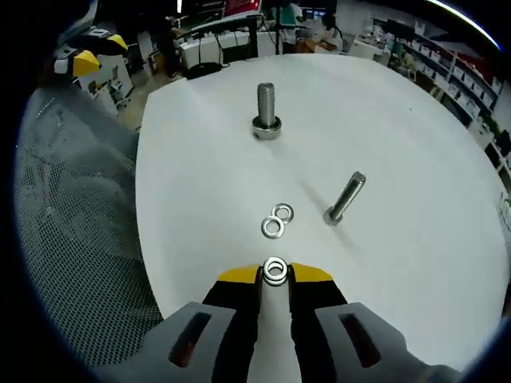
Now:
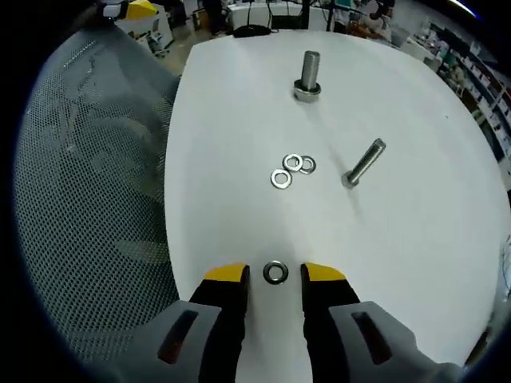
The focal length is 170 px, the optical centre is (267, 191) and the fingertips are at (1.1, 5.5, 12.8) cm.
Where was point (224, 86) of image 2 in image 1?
[183, 137]
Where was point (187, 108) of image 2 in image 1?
[149, 166]
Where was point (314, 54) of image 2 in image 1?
[267, 86]
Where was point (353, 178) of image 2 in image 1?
[336, 215]
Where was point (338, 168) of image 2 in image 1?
[318, 207]
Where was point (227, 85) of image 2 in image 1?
[186, 136]
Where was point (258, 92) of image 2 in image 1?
[217, 138]
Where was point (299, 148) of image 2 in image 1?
[271, 195]
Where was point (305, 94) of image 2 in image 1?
[266, 132]
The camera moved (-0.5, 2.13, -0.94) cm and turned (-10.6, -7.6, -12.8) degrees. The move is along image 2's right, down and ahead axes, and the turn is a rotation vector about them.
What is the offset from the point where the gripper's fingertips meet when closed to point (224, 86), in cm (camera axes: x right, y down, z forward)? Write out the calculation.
In image 1: (183, 137)
Lens distortion: too large to triangulate
Depth ≈ 21.7 cm
Right of the camera ≈ -6.6 cm
Down from the camera ≈ -16.1 cm
From the fingertips = (right, down, depth) − fingertips = (-6.6, -16.1, 21.7) − (1.1, 5.5, 12.8) = (-7.7, -21.6, 8.9) cm
Between the fingers? no
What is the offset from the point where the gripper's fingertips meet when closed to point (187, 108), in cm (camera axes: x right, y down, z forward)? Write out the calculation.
In image 1: (149, 166)
Lens distortion: too large to triangulate
Depth ≈ 20.2 cm
Right of the camera ≈ -11.6 cm
Down from the camera ≈ -12.0 cm
From the fingertips = (right, down, depth) − fingertips = (-11.6, -12.0, 20.2) − (1.1, 5.5, 12.8) = (-12.7, -17.5, 7.4) cm
Between the fingers? no
